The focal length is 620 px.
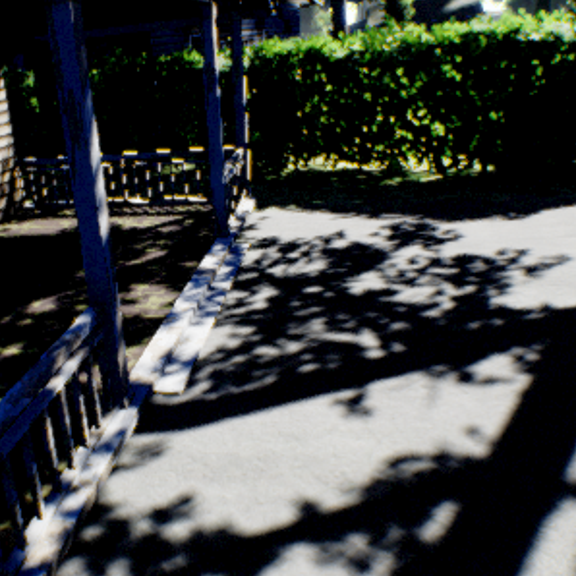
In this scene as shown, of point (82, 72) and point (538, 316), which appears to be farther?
point (538, 316)

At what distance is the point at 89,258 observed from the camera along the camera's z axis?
470 cm

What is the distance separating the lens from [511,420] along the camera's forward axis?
17.9 feet

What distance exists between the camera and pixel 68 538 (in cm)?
383

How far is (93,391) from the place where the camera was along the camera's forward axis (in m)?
4.69

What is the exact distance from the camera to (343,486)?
4.64 metres

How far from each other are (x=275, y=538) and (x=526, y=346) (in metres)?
3.59

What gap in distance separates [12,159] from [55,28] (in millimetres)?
9173

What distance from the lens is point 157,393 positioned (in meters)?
5.64

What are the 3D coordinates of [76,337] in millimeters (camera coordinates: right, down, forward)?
(-1539, 360, 4271)

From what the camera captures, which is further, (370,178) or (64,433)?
(370,178)

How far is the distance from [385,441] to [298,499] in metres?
0.98

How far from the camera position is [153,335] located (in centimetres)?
671

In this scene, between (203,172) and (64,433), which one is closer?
(64,433)

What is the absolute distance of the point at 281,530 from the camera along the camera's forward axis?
421cm

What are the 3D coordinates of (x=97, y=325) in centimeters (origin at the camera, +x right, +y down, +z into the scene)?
(-158, 31, 489)

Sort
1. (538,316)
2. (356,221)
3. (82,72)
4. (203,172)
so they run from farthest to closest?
(203,172) > (356,221) > (538,316) > (82,72)

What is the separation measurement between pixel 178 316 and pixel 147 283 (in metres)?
1.45

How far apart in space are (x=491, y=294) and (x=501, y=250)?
169cm

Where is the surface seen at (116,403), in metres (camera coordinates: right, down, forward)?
(-1.49, 0.99, 5.16)

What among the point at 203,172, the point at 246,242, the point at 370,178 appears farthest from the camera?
the point at 203,172

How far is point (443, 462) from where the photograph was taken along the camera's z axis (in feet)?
16.2

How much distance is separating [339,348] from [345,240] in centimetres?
370
